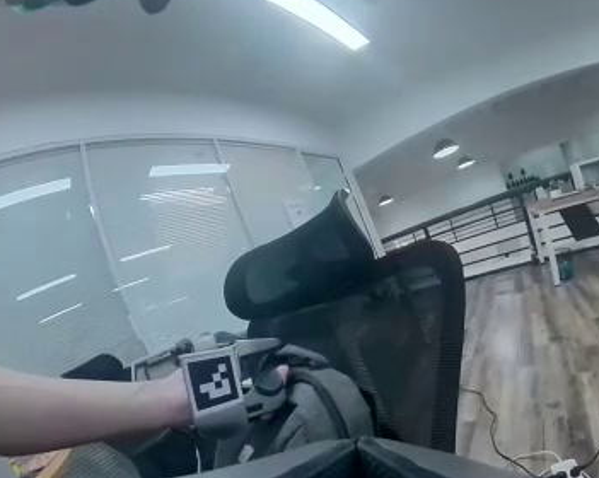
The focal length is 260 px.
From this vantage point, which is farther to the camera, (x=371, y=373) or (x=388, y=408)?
(x=371, y=373)

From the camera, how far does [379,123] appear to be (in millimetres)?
3576

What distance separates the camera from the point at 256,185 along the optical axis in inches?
102.70

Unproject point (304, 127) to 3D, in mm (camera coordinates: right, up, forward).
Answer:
(32, 1487, 3508)

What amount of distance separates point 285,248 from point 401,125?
3.560 m

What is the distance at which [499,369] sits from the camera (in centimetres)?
102.6

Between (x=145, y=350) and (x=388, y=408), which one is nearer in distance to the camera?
(x=388, y=408)

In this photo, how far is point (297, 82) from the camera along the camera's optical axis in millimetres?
3067

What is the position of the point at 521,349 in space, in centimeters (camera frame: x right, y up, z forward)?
(132.0, -59.9, 107.9)

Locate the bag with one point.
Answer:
[321,400]

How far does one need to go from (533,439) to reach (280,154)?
3207mm

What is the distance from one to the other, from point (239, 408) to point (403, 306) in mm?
274

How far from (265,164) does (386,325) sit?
103.69 inches

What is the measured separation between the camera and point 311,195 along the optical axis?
311.9 centimetres

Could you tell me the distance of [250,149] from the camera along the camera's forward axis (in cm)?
274.2

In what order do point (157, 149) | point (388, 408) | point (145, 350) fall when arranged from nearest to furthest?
point (388, 408) < point (145, 350) < point (157, 149)

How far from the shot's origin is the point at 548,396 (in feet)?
2.121

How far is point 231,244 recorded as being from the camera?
2153 mm
